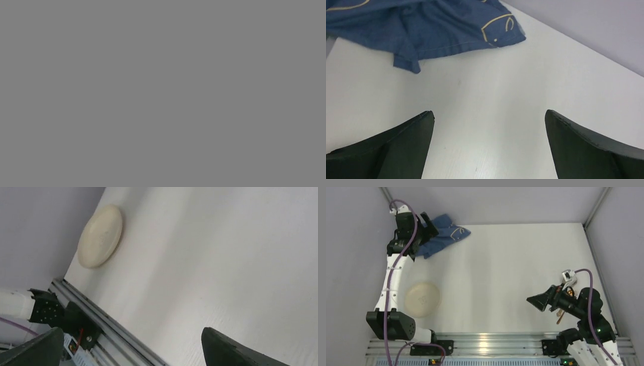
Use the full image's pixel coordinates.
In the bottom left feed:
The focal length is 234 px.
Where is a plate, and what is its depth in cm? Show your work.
Location: (101, 236)
Opposite edges: (85, 268), (116, 206)
Size in the image = √((116 - 85)² + (268 - 206)²) = 69 px
Physical size ≈ 20.0 cm
Depth = focal length × physical size / size in the image = 234 × 20.0 / 69 = 67.8 cm
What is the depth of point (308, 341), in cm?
27.2
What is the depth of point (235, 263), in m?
0.365
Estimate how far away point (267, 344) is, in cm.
30.3
